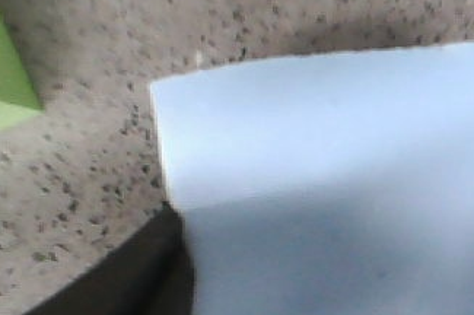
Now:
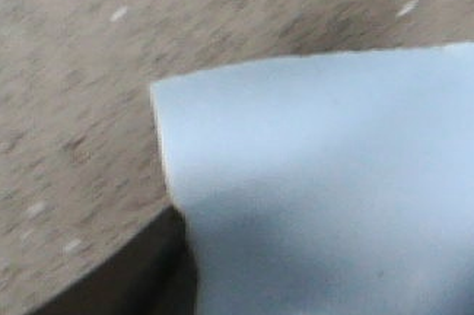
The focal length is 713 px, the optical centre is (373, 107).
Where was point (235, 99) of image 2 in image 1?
moved
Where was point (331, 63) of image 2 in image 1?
moved
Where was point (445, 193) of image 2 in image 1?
moved
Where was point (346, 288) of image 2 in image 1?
moved
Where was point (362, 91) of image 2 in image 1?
moved
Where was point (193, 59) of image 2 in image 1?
hidden
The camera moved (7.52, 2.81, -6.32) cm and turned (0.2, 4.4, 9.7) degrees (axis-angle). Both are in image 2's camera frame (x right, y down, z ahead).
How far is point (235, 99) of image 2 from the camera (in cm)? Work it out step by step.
In image 1: it moved, so can't triangulate
Depth ≈ 11.0 cm
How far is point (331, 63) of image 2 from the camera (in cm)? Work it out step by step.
In image 1: it moved, so can't triangulate
Depth ≈ 11.1 cm
